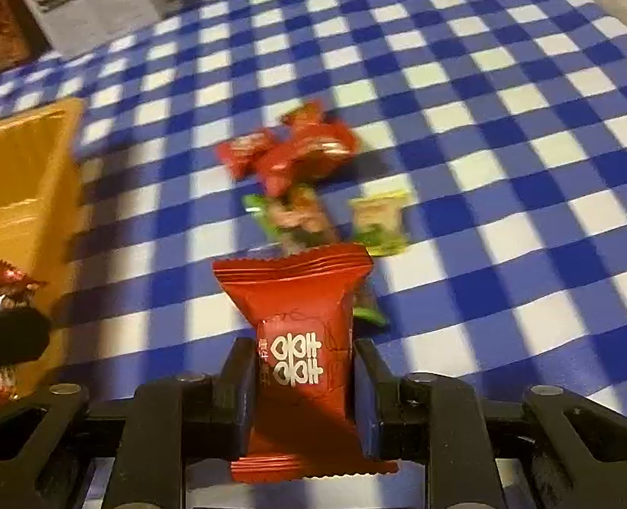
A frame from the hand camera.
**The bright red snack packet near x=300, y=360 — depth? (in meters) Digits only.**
0.135

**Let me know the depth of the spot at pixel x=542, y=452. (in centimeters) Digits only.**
7.8

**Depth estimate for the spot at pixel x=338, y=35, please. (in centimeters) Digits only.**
47.5

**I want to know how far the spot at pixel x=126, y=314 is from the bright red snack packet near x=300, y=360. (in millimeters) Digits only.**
219

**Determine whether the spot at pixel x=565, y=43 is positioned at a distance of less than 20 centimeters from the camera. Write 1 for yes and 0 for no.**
0

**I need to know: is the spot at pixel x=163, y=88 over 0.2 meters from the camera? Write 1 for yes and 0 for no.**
1

